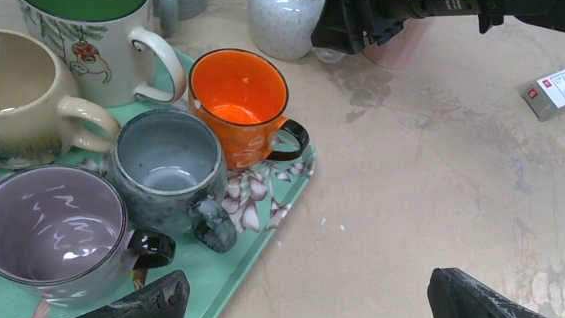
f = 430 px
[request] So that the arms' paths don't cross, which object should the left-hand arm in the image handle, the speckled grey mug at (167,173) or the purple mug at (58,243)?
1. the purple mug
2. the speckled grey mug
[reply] 1
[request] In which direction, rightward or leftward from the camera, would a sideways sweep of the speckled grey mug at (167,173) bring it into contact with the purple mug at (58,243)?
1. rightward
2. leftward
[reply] 2
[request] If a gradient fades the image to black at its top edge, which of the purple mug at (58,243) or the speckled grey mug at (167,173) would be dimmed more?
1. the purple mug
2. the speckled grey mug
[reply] 2
